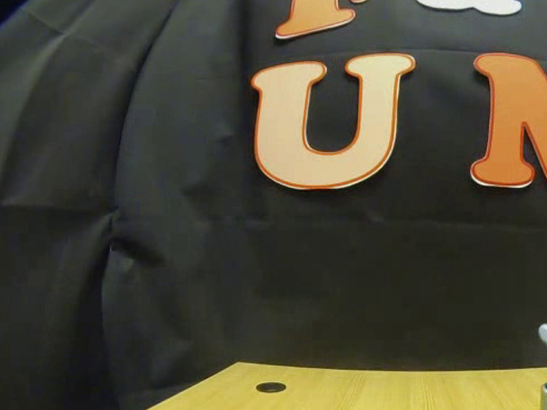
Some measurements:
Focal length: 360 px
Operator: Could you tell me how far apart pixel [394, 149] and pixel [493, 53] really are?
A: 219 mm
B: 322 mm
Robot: B
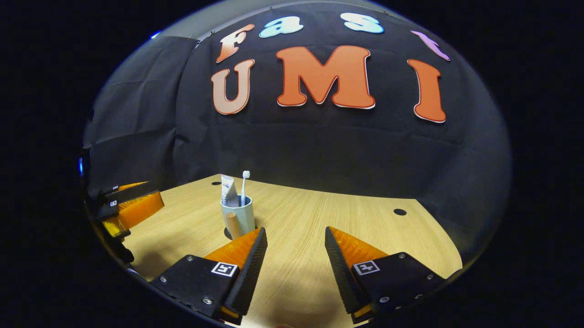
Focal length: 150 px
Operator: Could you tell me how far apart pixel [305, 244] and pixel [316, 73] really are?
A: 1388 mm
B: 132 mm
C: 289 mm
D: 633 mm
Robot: D
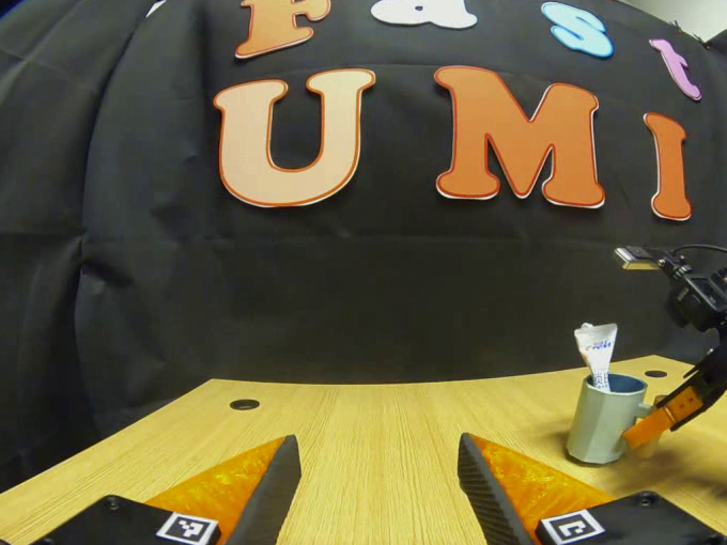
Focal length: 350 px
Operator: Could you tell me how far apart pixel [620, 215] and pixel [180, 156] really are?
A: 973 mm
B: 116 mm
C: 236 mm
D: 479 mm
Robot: A
